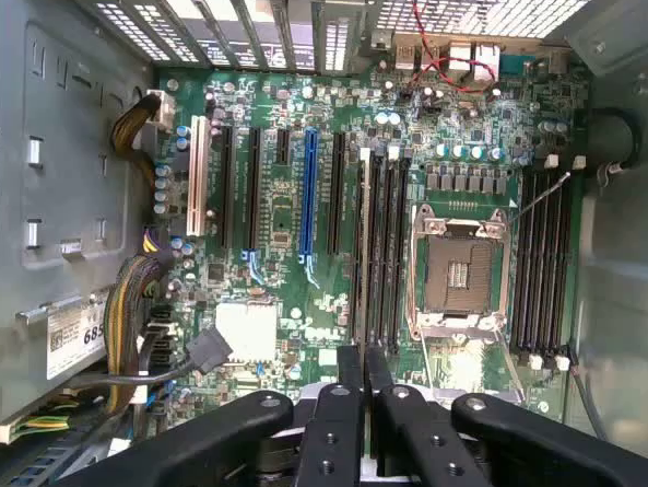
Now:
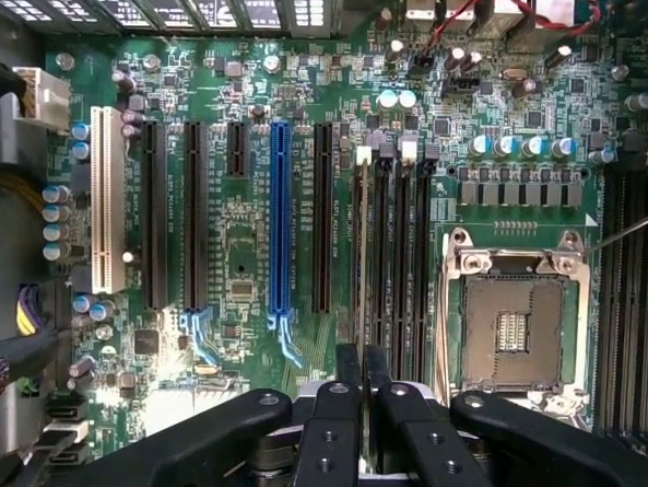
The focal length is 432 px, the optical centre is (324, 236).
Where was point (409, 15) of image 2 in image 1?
[397, 66]
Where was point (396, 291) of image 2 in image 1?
[382, 244]
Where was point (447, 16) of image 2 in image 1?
[421, 68]
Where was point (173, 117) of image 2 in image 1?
[240, 124]
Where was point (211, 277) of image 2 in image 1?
[261, 230]
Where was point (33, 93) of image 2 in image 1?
[160, 106]
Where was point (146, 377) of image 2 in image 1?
[214, 295]
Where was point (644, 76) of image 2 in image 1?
[550, 109]
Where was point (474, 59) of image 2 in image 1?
[438, 95]
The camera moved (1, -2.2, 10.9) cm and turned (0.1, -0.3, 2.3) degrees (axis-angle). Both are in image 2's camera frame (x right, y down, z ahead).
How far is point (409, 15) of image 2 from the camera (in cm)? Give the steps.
Match in image 1: (397, 66)
Lens distortion: small
With the camera's turn undone = (397, 66) rotated by (-0.1, 0.3, -2.3) degrees = (392, 64)
Parallax in y = 64 - 15 = 49 px
Pixels from centre = 64 - 236 = -172 px
Depth = (focal length * move down - pixels from centre * move ahead) / parallax = (432 * (-2.2) - (-172) * 10.9) / 49 = (-950.4 - (-1874.8)) / 49 = 924.4 / 49 = 18.9 cm
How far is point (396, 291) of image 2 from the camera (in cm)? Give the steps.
Match in image 1: (382, 244)
Lens distortion: small
With the camera's turn undone = (382, 244) rotated by (-0.1, 0.3, -2.3) degrees = (385, 242)
Parallax in y = 242 - 291 = -49 px
Pixels from centre = 242 - 236 = 6 px
Depth = (focal length * move down - pixels from centre * move ahead) / parallax = (432 * (-2.2) - 6 * 10.9) / (-49) = (-950.4 - 65.4) / (-49) = -1015.8 / (-49) = 20.7 cm
